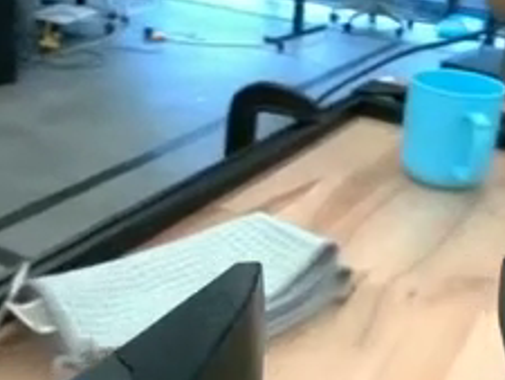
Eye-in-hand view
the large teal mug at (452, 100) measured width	81 millimetres
